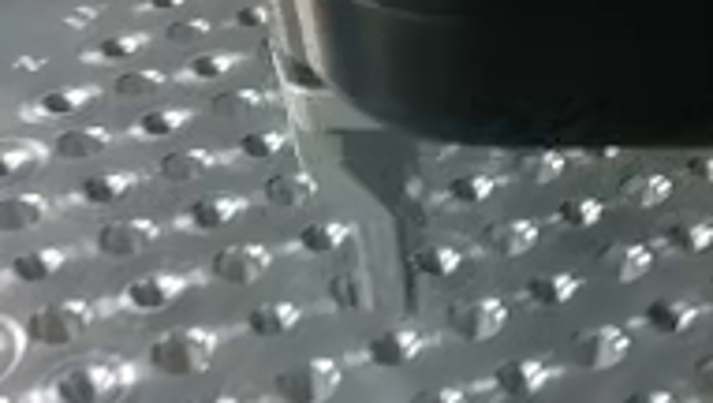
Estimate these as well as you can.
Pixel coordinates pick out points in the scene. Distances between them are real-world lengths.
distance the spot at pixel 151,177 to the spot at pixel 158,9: 58 millimetres
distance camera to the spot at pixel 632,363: 167 millimetres
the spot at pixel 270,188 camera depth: 203 millimetres
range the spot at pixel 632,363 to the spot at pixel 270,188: 72 millimetres
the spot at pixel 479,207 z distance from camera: 197 millimetres
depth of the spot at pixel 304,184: 203 millimetres
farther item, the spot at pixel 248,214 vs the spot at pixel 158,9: The spot at pixel 158,9
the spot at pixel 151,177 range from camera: 205 millimetres
